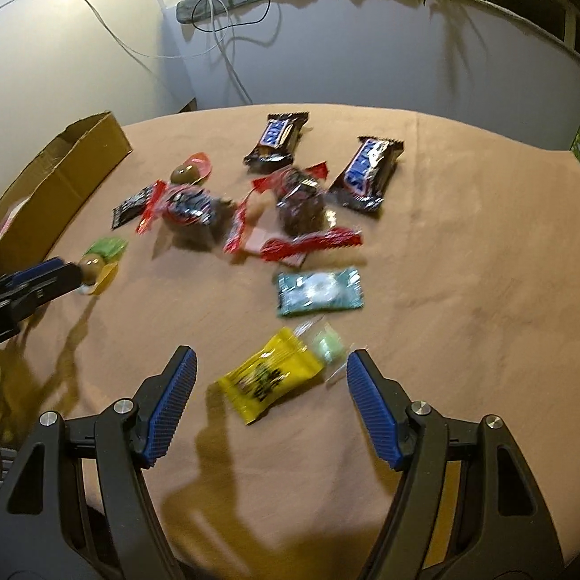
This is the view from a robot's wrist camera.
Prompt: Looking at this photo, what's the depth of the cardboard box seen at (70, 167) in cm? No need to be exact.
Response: 22cm.

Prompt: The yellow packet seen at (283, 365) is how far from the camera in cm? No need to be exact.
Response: 12cm.

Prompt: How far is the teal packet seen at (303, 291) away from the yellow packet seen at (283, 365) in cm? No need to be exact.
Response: 4cm.

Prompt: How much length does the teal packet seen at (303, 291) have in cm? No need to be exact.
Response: 5cm.

